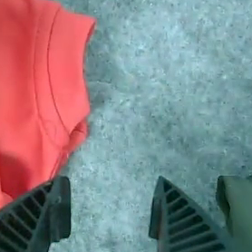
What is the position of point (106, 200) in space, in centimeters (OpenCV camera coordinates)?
(-1.0, 3.9, 21.6)

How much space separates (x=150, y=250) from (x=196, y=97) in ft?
0.279

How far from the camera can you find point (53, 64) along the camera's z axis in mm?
200

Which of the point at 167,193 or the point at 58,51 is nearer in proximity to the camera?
the point at 167,193

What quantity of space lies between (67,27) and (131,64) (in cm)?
4.0

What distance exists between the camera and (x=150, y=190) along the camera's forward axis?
0.221m

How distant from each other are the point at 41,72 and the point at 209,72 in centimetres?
9.1

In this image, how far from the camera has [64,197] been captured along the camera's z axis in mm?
122

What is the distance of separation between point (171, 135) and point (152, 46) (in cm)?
4.9

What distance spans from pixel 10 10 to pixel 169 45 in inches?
3.37

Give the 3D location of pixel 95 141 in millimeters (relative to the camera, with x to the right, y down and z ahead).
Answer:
(-16, 8, 216)

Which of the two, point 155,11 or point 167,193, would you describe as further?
point 155,11

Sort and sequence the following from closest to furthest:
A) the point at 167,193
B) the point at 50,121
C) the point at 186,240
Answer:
the point at 186,240 < the point at 167,193 < the point at 50,121

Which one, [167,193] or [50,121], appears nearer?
[167,193]

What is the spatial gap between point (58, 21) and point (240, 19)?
10.1 centimetres

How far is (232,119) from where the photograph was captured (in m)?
0.230

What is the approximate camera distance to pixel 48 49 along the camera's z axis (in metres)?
0.201

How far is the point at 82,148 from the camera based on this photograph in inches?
8.44

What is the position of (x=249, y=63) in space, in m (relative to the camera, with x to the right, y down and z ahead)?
(0.067, -0.035, 0.232)

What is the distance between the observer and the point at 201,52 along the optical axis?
227 mm

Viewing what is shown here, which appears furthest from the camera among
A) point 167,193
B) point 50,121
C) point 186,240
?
point 50,121

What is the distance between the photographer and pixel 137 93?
0.723 feet

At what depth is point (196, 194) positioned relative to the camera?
225 millimetres
